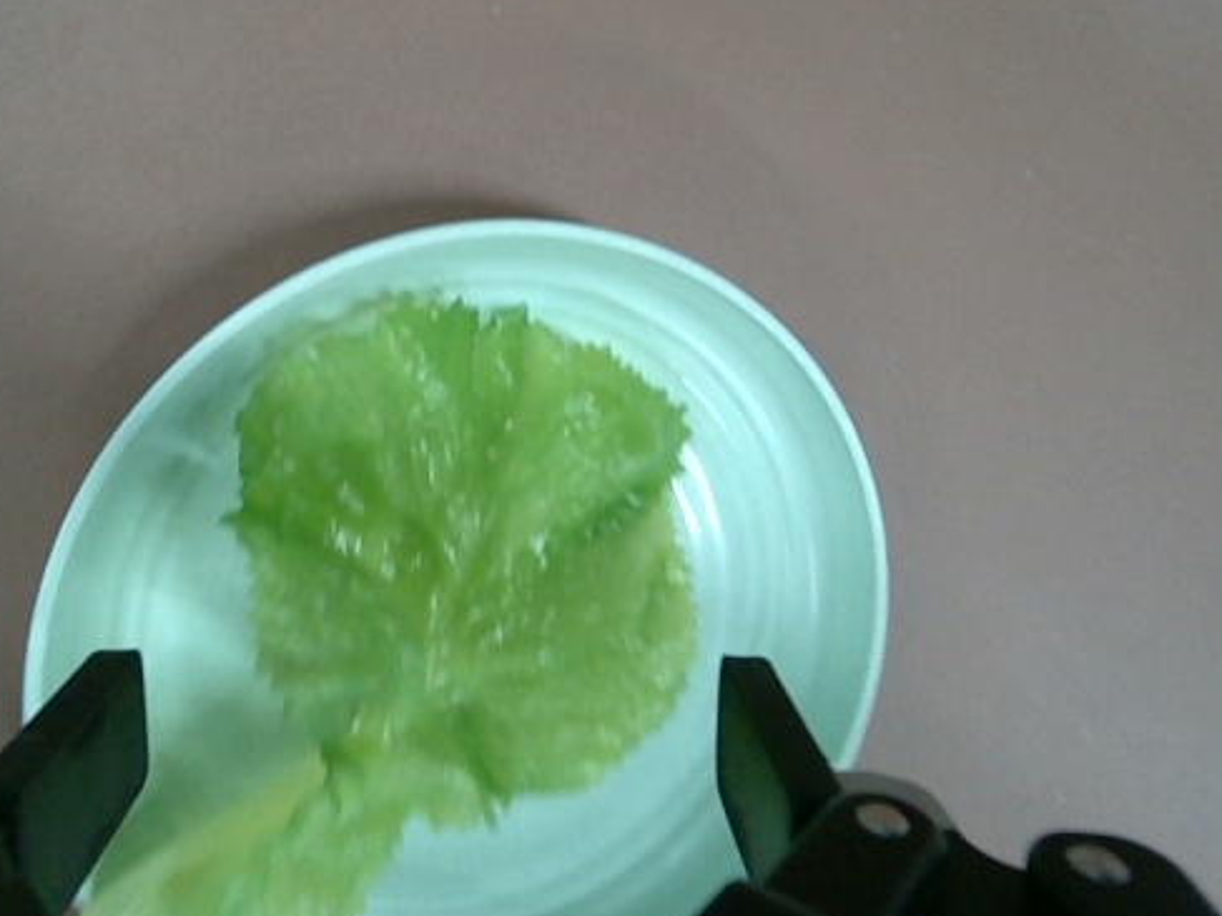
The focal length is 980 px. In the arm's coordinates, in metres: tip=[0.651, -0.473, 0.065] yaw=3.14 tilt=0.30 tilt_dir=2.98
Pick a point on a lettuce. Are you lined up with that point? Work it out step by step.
Lettuce: at (462, 520)
Where the gripper would land: (377, 601)
Offset right in the image ≈ 0.019 m
Offset up in the image ≈ 0.016 m
Image right, in the arm's axes = (cos(yaw), sin(yaw)) = (cos(3.14), sin(3.14)) = (-1.000, 0.002)
Image up, in the arm's axes = (-sin(yaw), cos(yaw)) = (-0.002, -1.000)
Move = offset right · image right + offset up · image up = 0.019 · (-1.000, 0.002) + 0.016 · (-0.002, -1.000) = (-0.019, -0.016) m
Goal = tip + move = (0.651, -0.473) + (-0.019, -0.016) = (0.632, -0.489) m
Distance to move = √((-0.019)² + (-0.016)²) = 0.025 m
Lined up (within 0.02 m)? 0.025 ≥ 0.02, so no
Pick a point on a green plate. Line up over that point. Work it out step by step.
Green plate: at (811, 483)
Where the gripper would land: (377, 601)
Offset right in the image ≈ 0.108 m
Offset up in the image ≈ 0.015 m
Image right, in the arm's axes = (cos(yaw), sin(yaw)) = (cos(3.14), sin(3.14)) = (-1.000, 0.002)
Image up, in the arm's axes = (-sin(yaw), cos(yaw)) = (-0.002, -1.000)
Move = offset right · image right + offset up · image up = 0.108 · (-1.000, 0.002) + 0.015 · (-0.002, -1.000) = (-0.108, -0.015) m
Goal = tip + move = (0.651, -0.473) + (-0.108, -0.015) = (0.543, -0.488) m
Distance to move = √((-0.108)² + (-0.015)²) = 0.109 m
Already lined up (within 0.02 m)? 0.109 ≥ 0.02, so no
